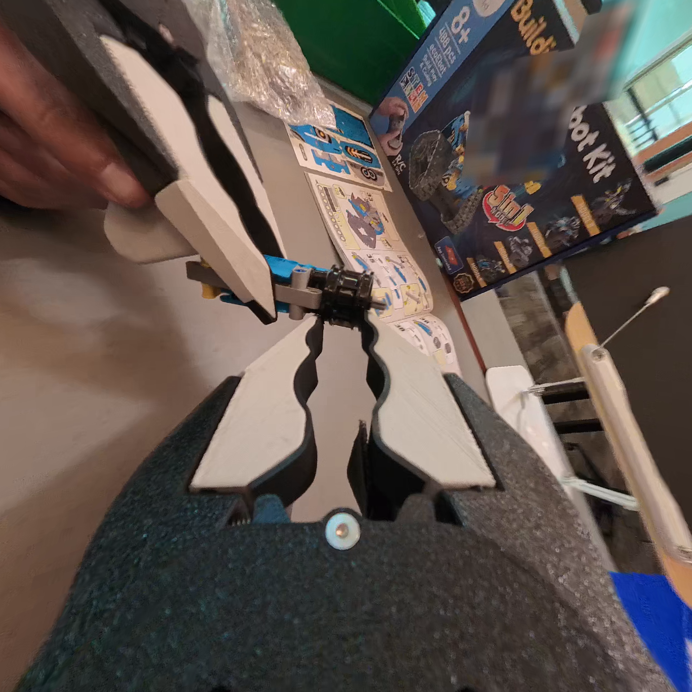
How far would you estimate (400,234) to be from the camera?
0.405 meters

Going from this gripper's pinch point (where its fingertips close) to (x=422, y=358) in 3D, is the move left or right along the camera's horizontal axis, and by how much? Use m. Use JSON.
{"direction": "right", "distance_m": 0.028}

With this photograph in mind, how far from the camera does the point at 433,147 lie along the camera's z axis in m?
0.400

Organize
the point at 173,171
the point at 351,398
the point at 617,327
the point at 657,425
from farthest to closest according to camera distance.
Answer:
the point at 617,327, the point at 657,425, the point at 351,398, the point at 173,171

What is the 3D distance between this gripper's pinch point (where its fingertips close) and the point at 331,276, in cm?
2.5

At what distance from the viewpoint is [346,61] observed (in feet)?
1.291

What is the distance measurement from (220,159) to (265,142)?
7.92 inches

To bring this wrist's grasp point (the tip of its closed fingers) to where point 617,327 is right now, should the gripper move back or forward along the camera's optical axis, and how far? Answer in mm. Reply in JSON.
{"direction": "forward", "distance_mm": 166}

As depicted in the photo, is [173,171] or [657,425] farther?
[657,425]

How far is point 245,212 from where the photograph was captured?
0.474 feet

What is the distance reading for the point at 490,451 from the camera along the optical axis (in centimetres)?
7.0

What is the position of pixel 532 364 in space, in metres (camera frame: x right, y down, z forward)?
(1.571, 0.160, 2.450)

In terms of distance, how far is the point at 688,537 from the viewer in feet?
0.859

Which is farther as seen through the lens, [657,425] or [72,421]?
[657,425]

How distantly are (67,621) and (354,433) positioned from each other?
214 millimetres

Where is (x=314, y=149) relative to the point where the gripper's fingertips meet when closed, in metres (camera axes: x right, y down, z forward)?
(-0.036, -0.216, 0.189)

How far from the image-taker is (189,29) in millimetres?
128

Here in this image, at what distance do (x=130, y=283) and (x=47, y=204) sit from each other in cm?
5.0

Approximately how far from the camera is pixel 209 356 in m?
0.196

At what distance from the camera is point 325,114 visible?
1.011 ft

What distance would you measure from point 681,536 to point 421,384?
1.203 ft

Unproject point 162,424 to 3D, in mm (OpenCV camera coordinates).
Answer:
(-106, 46, 168)

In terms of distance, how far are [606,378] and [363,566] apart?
37.1 centimetres

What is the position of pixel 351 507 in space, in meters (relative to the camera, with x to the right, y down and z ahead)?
(0.005, 0.126, 0.226)

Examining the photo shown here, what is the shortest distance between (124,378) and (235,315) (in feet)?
0.260

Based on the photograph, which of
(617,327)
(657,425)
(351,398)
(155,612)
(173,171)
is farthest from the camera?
(617,327)

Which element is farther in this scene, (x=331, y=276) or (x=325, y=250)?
(x=325, y=250)
